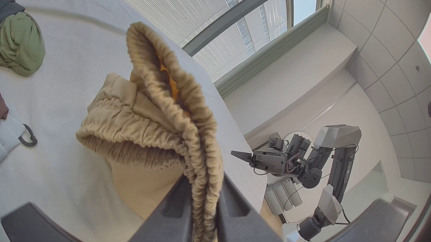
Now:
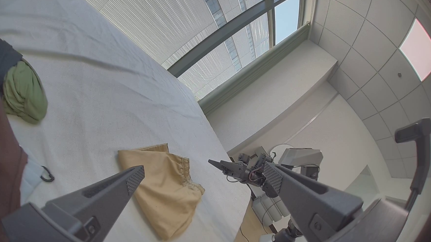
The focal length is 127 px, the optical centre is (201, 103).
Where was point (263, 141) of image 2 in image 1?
[277, 127]
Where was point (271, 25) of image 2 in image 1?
[289, 4]
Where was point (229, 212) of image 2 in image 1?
[250, 196]
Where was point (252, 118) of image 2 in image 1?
[268, 102]
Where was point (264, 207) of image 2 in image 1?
[276, 194]
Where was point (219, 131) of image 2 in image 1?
[234, 114]
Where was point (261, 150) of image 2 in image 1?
[277, 136]
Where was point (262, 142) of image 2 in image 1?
[277, 128]
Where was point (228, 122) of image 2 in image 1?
[243, 105]
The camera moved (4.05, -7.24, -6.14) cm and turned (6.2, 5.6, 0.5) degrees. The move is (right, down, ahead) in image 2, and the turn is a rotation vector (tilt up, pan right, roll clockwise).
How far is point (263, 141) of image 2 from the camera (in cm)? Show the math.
In image 1: (277, 127)
Lens distortion: too large to triangulate
Estimated depth ≈ 243.6 cm
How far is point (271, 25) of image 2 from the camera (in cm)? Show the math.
In image 1: (289, 4)
Lens distortion: too large to triangulate
Estimated depth ≈ 167.6 cm
